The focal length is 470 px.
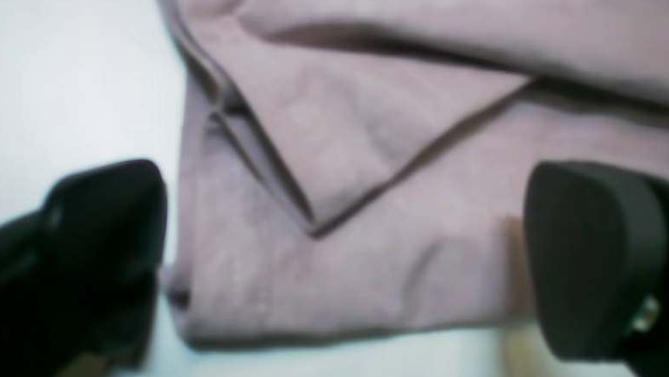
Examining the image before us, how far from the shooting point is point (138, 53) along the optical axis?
0.413 ft

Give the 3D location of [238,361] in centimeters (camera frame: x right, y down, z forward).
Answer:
(-2.4, 4.3, 11.5)

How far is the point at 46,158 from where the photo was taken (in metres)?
0.114

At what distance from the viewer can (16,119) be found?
11.4cm

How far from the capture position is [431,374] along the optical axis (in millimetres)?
126

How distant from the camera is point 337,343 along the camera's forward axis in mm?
122

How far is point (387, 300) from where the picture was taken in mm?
109

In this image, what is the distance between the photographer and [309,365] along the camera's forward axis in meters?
0.119

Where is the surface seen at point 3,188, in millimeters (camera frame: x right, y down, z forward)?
(-76, 0, 110)

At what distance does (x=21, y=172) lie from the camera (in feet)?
0.368

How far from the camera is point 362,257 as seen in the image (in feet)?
0.347
